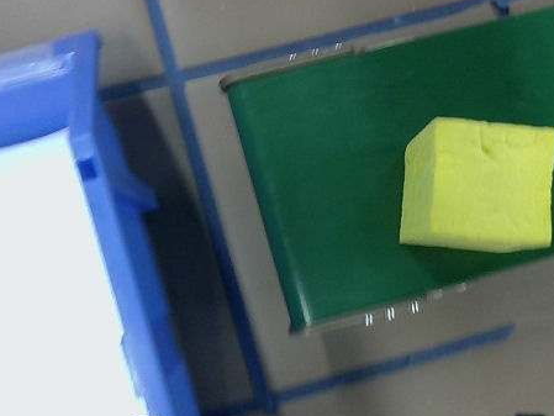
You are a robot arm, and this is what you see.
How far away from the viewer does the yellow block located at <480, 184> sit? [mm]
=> about 293 millimetres
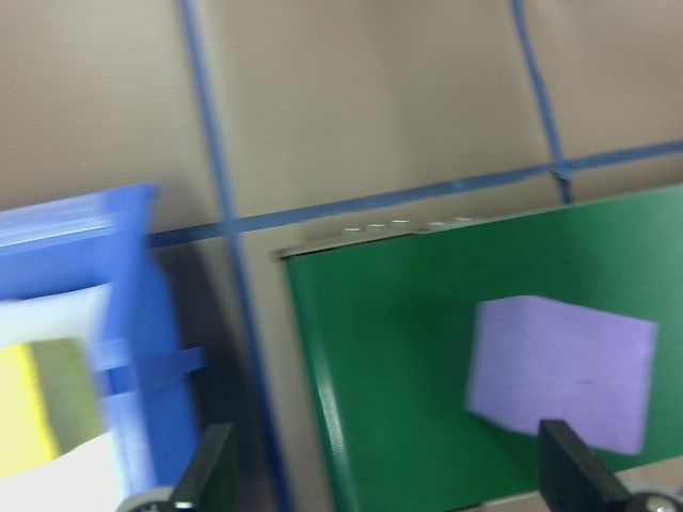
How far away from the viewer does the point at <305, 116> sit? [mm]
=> about 352 millimetres
